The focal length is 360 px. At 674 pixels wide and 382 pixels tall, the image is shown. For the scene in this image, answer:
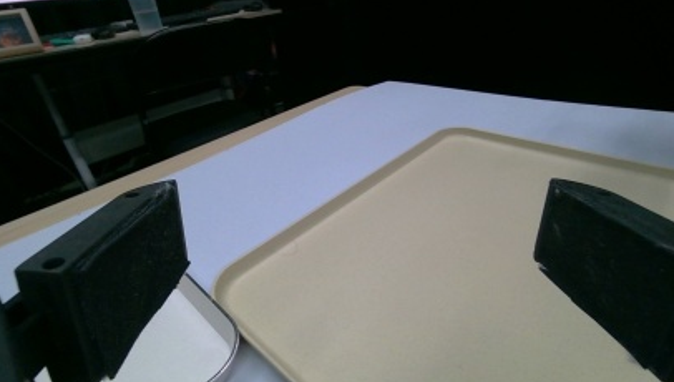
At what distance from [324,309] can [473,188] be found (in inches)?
8.21

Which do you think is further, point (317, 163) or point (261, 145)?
point (261, 145)

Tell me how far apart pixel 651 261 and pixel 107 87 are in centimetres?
163.7

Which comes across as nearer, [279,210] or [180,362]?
[180,362]

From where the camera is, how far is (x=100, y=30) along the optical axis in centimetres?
122.4

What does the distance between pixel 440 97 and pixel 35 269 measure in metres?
0.647

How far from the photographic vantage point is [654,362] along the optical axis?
0.211 feet

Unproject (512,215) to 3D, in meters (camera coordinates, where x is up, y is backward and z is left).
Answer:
(-0.022, -0.327, -0.159)

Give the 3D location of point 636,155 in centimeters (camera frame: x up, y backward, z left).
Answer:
(4.0, -40.1, -33.5)

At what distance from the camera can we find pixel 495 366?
20.6cm

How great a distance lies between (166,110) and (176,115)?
5.6 cm

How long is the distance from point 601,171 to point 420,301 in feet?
0.879

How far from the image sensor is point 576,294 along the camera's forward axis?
0.266 feet

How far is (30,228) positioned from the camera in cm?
40.2

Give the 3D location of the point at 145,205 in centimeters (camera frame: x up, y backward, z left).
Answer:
(-0.3, -7.1, 3.8)

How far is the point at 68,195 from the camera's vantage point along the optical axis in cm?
159.1

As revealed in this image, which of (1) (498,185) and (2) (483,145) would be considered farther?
(2) (483,145)

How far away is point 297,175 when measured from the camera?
43.0cm

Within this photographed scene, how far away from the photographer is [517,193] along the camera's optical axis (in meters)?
0.355

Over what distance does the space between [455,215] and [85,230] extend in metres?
0.311

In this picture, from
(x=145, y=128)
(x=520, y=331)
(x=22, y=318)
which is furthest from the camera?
(x=145, y=128)

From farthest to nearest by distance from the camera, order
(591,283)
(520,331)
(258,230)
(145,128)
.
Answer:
(145,128) → (258,230) → (520,331) → (591,283)

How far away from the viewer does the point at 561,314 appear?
0.761 feet
